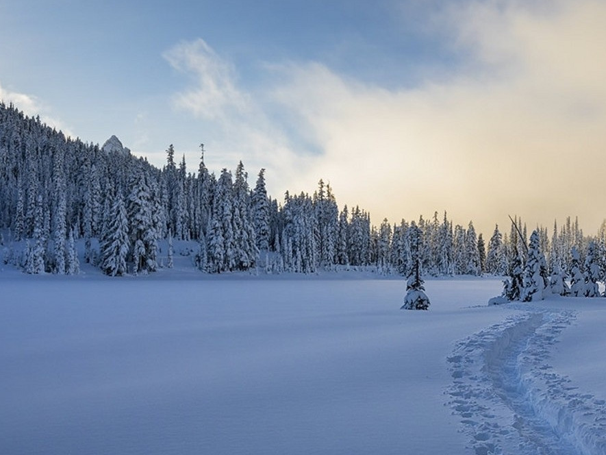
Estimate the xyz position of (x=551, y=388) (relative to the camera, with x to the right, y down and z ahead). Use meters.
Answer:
(4.74, 3.07, 9.25)

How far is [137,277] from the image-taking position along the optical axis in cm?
8361

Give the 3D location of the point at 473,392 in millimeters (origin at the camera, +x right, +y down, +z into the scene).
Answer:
(3315, 3180, 9616)

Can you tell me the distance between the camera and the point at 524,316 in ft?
67.5

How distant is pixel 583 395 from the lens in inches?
337

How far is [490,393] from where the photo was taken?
31.2 feet

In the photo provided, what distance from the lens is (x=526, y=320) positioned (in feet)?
63.0

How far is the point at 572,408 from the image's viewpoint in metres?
7.79

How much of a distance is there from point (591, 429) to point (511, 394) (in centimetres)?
291

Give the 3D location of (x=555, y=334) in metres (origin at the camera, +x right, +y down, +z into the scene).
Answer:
(8.03, 3.41, 15.41)

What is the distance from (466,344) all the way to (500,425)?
6926 mm

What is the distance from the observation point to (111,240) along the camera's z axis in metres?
84.3

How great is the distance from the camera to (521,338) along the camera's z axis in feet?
50.4

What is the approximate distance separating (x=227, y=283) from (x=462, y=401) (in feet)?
208

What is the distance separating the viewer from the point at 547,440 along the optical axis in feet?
22.6
